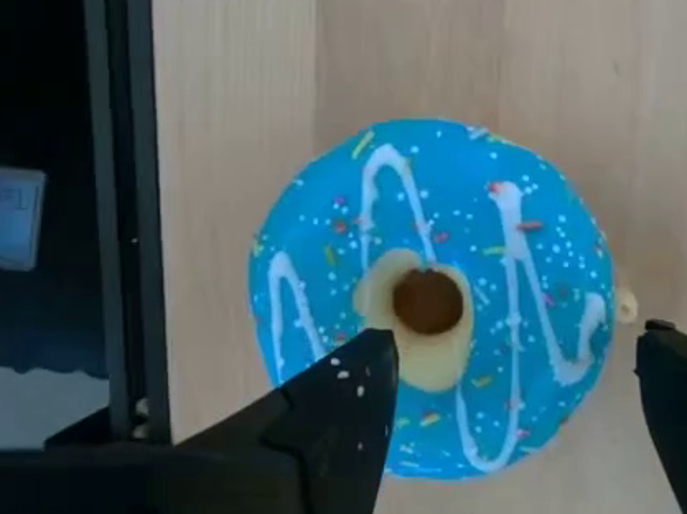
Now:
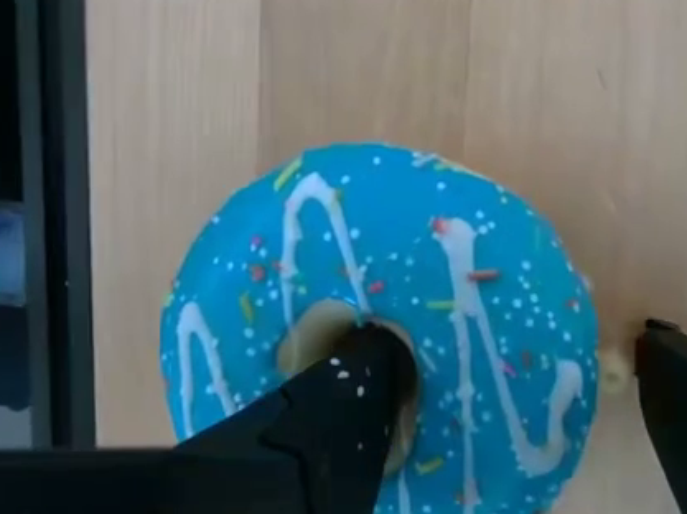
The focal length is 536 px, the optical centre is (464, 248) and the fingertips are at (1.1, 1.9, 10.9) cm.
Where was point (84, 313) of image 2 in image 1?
[156, 268]
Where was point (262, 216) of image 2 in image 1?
[343, 180]
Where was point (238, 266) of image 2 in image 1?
[322, 221]
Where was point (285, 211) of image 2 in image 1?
[363, 175]
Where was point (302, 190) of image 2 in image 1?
[377, 158]
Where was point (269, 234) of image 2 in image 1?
[349, 195]
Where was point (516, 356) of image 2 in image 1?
[554, 290]
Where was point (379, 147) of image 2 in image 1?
[439, 122]
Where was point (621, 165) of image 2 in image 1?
[632, 139]
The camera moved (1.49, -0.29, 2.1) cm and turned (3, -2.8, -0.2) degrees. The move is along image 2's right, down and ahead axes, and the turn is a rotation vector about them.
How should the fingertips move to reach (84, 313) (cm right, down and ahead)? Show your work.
In image 1: (156, 268)
Lens distortion: small
Without the rotation = (156, 268) rotated by (-3, 2.8, 0.2) degrees = (189, 294)
Shift in x = 189 - 84 = 105 px
Pixels from centre = 189 - 464 = -275 px
Depth = (focal length * move right - pixels from centre * move ahead) / shift = (536 * 1.49 - (-275) * 2.1) / 105 = (798.64 - (-577.5)) / 105 = 1376.14 / 105 = 13.1 cm
Right of the camera = (x - centre x) * depth / focal length = (84 - 464) * 13.1 / 536 = -9.3 cm
Down from the camera = (y - centre y) * depth / focal length = (313 - 248) * 13.1 / 536 = 1.6 cm
From the fingertips = (right, down, depth) - fingertips = (-9.3, 1.6, 13.1) - (1.1, 1.9, 10.9) = (-10.4, -0.3, 2.2) cm
Between the fingers? no
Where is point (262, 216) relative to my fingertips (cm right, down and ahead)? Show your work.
In image 1: (343, 180)
Lens distortion: small
Without the rotation = (343, 180) rotated by (-3, 2.8, 0.2) degrees = (371, 209)
Shift in x = 371 - 262 = 109 px
Pixels from centre = 371 - 464 = -93 px
Depth = (focal length * move right - pixels from centre * move ahead) / shift = (536 * 1.49 - (-93) * 2.1) / 109 = (798.64 - (-195.3)) / 109 = 993.94 / 109 = 9.1 cm
Right of the camera = (x - centre x) * depth / focal length = (262 - 464) * 9.1 / 536 = -3.4 cm
Down from the camera = (y - centre y) * depth / focal length = (216 - 248) * 9.1 / 536 = -0.5 cm
From the fingertips = (right, down, depth) - fingertips = (-3.4, -0.5, 9.1) - (1.1, 1.9, 10.9) = (-4.5, -2.4, -1.8) cm
Between the fingers? no
